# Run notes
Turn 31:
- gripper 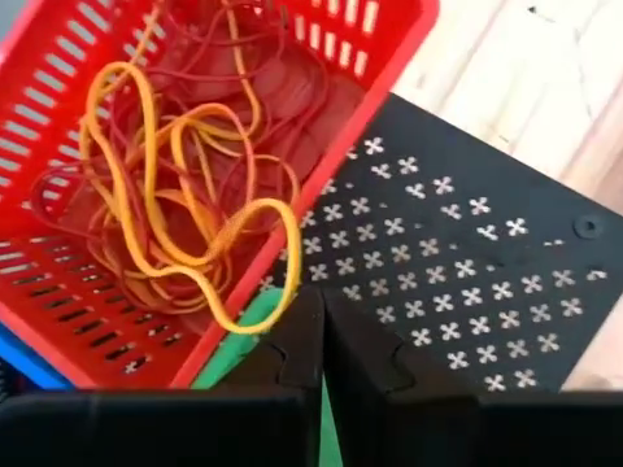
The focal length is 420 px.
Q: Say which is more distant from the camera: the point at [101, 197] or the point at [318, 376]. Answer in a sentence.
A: The point at [101, 197] is further.
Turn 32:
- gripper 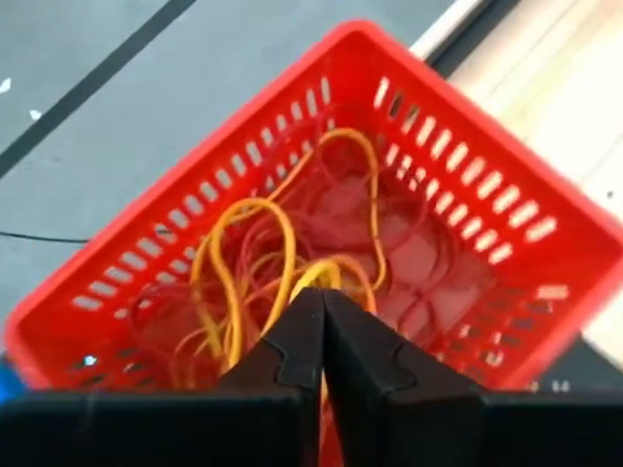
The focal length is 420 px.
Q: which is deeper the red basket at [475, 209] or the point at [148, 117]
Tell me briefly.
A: the point at [148, 117]
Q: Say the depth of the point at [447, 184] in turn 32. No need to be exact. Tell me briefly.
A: Roughly 6in from the viewpoint.
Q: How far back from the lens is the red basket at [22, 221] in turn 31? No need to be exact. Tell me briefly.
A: Around 6in.
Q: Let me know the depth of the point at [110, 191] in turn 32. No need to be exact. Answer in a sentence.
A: I'd say 49in.
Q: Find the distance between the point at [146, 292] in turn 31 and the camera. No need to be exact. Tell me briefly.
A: 7in.
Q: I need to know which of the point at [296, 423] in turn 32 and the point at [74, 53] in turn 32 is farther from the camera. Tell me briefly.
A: The point at [74, 53] in turn 32, by depth.
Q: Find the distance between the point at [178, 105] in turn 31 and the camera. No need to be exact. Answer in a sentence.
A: Its depth is about 7in.
